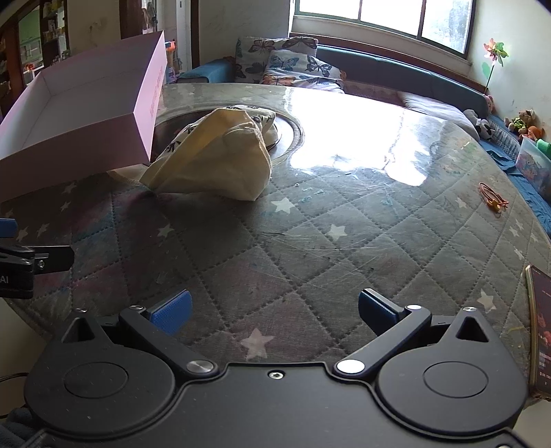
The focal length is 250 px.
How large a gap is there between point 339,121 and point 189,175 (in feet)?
1.066

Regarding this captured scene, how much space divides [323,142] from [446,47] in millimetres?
2933

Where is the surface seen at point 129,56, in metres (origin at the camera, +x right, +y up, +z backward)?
(-0.270, 0.316, -0.337)

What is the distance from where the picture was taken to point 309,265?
0.202 metres

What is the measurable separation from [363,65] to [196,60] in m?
1.389

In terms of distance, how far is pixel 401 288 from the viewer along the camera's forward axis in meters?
0.185

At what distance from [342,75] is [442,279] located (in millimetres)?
1910

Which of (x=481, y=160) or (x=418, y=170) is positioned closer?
(x=418, y=170)

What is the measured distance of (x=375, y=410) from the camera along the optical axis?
1.46 inches

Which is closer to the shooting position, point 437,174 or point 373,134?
point 437,174

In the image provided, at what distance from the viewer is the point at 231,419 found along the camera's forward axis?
0.037m

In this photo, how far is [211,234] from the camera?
224mm

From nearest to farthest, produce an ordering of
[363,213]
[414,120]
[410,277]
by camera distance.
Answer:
[410,277], [363,213], [414,120]

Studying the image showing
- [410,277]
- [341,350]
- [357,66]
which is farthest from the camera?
[357,66]

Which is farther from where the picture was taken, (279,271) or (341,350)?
(279,271)

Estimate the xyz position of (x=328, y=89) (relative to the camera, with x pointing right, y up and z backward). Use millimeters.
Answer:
(335, 904, -1485)

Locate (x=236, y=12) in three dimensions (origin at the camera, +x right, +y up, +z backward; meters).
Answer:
(-0.320, 1.728, -1.510)

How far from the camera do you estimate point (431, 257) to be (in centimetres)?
20.9

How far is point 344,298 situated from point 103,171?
32.0cm

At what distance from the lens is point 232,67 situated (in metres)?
1.644

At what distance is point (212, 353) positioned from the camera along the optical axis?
0.149 m

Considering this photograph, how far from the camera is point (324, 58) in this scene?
1.625 m

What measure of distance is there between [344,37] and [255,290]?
2.713 meters
